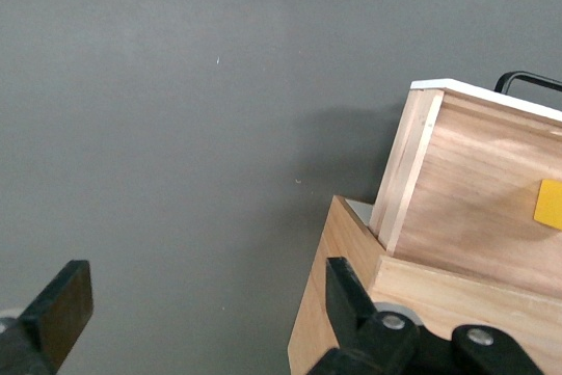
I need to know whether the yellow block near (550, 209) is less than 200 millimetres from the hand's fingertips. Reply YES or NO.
NO

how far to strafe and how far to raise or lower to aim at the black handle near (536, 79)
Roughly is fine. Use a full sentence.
The end effector points straight at the black handle near (536, 79) after shifting 320 millimetres to the right and 96 millimetres up.

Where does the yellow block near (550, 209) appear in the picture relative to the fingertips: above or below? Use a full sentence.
In the picture, the yellow block near (550, 209) is above the fingertips.

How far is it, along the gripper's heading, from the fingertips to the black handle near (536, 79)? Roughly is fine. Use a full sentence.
Ignoring sideways offset, the black handle near (536, 79) is ahead of the fingertips along the gripper's axis by 257 millimetres.

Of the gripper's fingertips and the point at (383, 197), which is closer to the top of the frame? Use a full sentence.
The point at (383, 197) is nearer the top of the frame than the gripper's fingertips.

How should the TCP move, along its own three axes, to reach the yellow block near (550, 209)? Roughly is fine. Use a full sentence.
The hand-frame displacement from the fingertips to the yellow block near (550, 209) is 353 millimetres to the right, 45 millimetres down and 269 millimetres forward.

